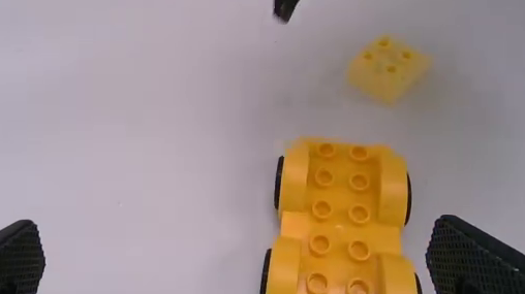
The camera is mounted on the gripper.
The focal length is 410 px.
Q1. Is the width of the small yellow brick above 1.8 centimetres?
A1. yep

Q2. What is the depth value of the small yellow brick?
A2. 23.9 centimetres

